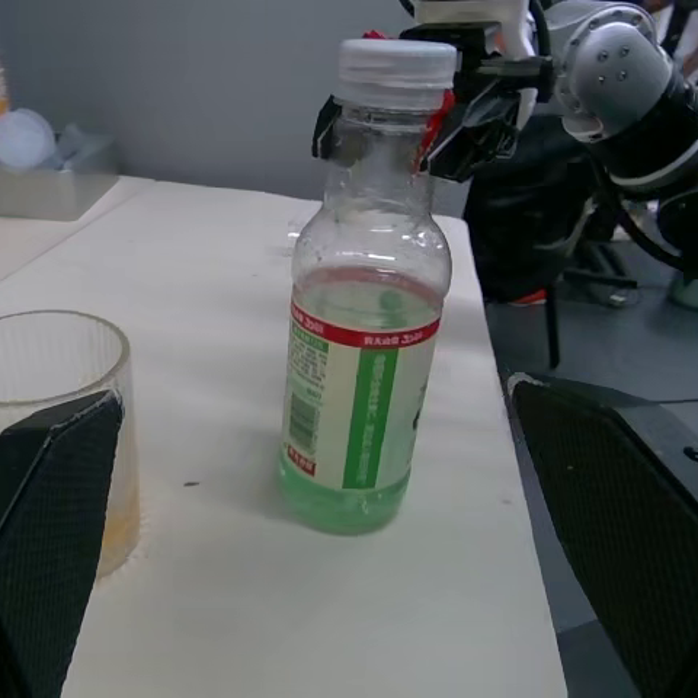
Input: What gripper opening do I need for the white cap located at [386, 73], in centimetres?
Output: 2.1 cm
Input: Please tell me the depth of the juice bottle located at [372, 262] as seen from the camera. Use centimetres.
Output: 21.0 cm
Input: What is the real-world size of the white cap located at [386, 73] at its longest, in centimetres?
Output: 3.7 cm
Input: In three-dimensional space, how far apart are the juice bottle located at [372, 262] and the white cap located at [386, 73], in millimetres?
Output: 63 mm
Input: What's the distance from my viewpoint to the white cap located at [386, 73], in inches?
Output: 7.2 in
